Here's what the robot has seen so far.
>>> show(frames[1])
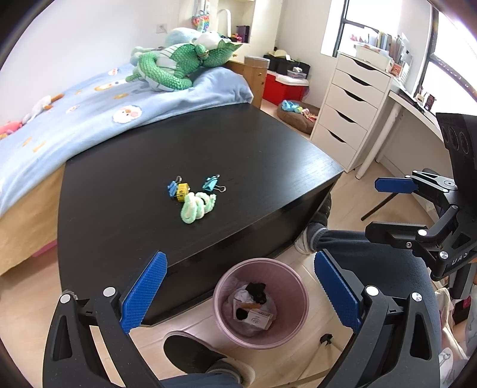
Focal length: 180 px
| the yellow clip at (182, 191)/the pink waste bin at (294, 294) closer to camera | the yellow clip |
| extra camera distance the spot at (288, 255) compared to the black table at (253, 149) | 10.8 in |
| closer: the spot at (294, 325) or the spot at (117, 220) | the spot at (117, 220) |
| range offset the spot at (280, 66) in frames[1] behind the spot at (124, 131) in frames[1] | 36.8 in |
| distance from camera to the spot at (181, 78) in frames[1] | 19.6 in |
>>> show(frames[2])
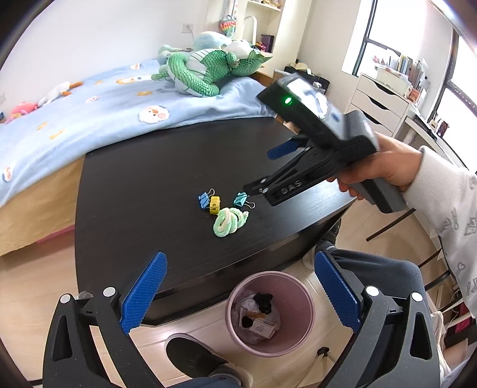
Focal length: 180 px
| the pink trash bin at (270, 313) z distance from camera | 19.9 in |
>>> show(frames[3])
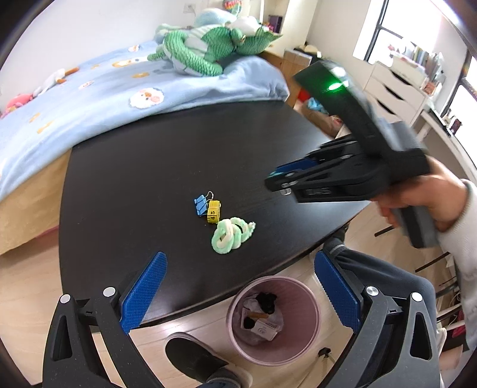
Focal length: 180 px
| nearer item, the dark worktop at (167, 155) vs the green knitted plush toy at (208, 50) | the dark worktop |
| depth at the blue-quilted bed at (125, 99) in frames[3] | 12.6 in |
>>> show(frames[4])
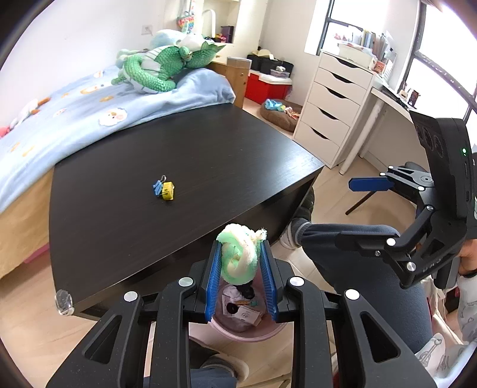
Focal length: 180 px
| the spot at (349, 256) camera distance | 11.6 in |
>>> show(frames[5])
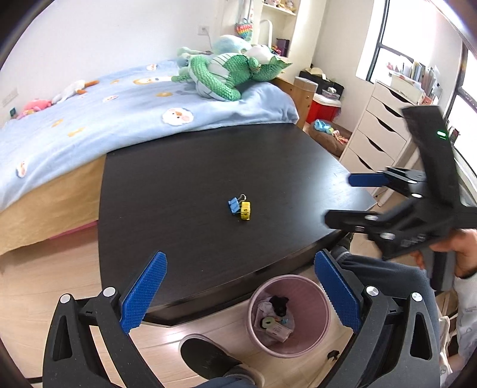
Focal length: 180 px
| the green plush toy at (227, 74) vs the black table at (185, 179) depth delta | 6.1 in |
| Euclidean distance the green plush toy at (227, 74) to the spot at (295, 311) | 31.1 in |
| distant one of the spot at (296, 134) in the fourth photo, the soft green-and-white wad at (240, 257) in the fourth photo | the spot at (296, 134) in the fourth photo |
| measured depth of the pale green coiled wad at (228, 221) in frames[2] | 9.5 in |
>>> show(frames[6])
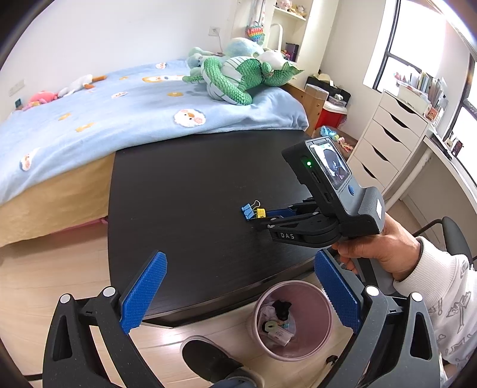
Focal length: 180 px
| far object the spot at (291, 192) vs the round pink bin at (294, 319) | the round pink bin at (294, 319) |
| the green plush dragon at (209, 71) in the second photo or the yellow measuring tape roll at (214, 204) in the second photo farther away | the green plush dragon |
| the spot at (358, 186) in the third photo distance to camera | 4.1 in |
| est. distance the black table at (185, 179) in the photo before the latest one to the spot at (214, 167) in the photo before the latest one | 2.6 in |
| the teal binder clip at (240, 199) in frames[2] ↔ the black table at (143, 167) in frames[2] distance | 8.2 in |
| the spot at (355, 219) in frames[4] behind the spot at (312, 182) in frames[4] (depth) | 15.4 in |
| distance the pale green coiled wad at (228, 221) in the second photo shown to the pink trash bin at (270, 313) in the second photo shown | 17.2 in |
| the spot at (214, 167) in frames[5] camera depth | 14.6 in |
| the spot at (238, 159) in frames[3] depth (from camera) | 12.0 in |
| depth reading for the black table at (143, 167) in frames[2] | 12.9 in |
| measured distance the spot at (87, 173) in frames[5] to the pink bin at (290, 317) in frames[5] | 29.2 in |
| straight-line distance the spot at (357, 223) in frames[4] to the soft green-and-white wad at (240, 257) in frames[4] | 37.4 in |
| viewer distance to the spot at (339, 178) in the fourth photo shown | 40.8 in |
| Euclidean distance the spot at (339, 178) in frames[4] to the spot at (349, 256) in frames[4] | 34.9 in |
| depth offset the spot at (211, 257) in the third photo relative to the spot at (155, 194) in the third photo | -1.5 in |
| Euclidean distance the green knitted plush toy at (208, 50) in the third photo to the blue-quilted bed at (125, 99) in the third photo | 10.5 in |
